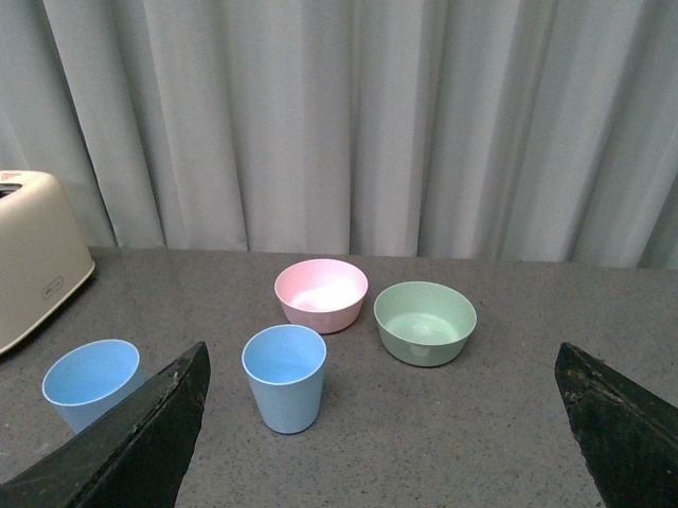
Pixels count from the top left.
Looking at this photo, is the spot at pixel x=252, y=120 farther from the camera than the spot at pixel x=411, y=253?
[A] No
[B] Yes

[A]

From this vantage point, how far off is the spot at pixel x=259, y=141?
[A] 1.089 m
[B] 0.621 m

[B]

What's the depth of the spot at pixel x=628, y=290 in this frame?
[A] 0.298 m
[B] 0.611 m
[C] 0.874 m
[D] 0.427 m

[B]

